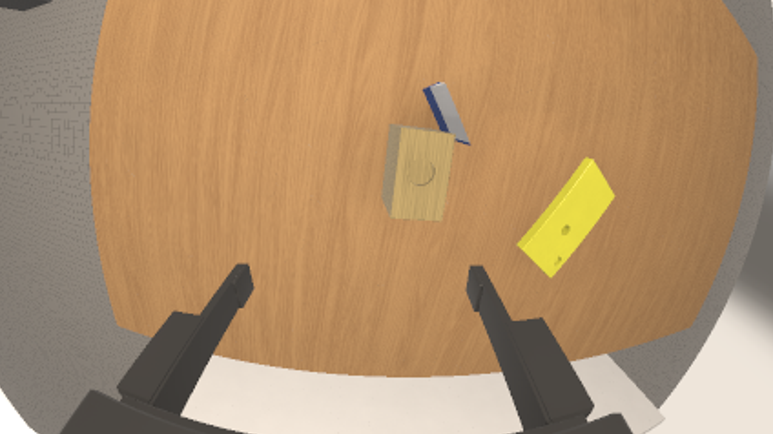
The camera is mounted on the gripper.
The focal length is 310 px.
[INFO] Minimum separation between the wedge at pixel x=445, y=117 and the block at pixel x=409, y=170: 0.005 meters
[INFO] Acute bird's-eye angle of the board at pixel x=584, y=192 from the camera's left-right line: 49°
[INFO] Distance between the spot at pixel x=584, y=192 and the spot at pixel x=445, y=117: 0.185 meters
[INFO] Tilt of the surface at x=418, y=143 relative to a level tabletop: 0°
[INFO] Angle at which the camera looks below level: 69°
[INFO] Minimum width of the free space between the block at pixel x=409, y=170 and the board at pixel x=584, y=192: 0.117 meters
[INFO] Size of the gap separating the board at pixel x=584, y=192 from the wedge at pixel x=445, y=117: 0.131 meters
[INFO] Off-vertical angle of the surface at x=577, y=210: 90°
